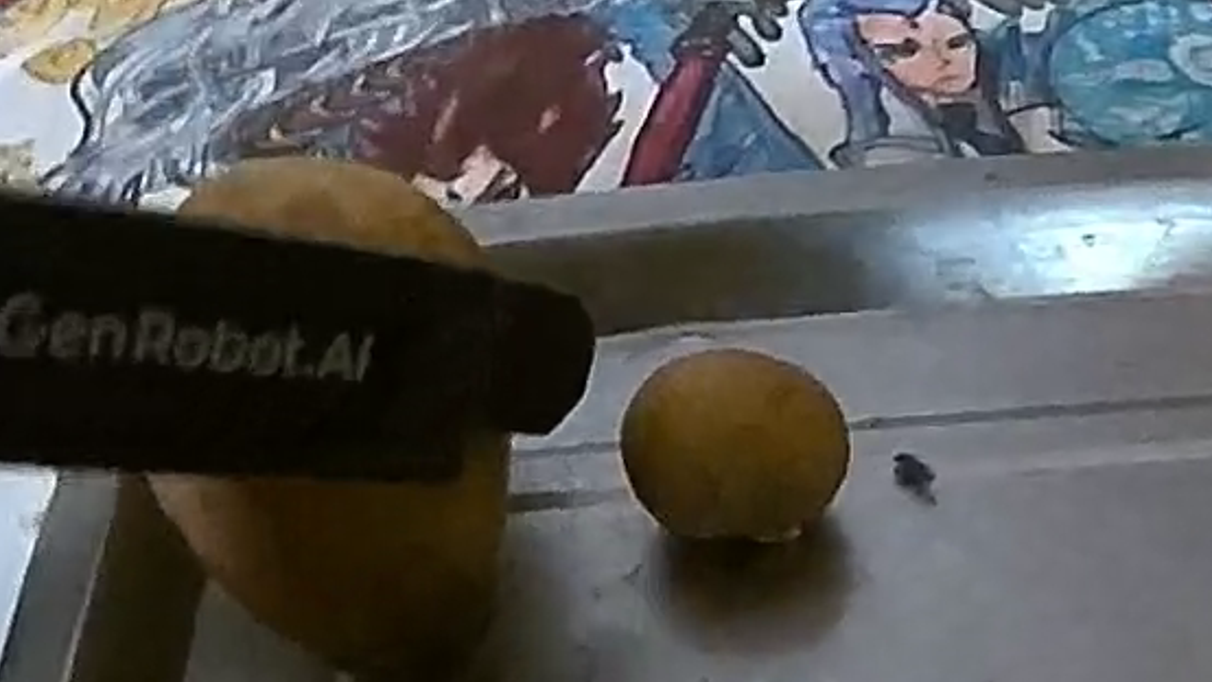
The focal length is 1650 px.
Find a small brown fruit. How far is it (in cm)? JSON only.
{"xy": [733, 447], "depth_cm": 21.1}
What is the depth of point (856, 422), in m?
0.236
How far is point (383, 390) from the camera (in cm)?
12.5
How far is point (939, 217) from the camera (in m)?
0.246
